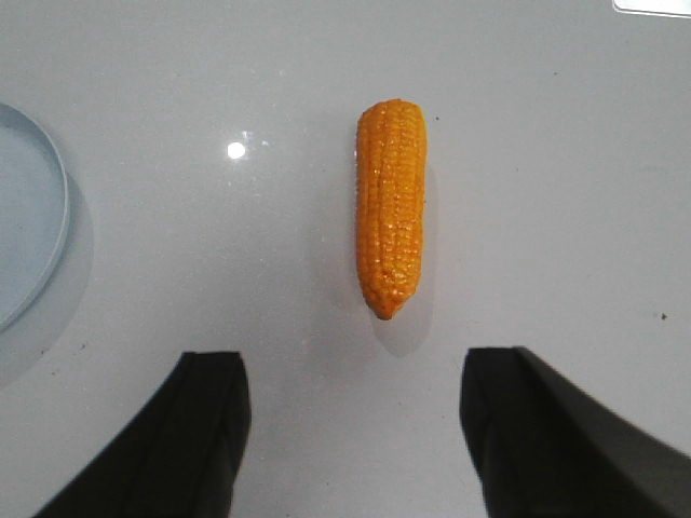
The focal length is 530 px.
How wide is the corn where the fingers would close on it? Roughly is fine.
Around 4 cm
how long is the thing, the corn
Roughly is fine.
Around 13 cm
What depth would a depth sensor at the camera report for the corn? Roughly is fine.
Around 31 cm
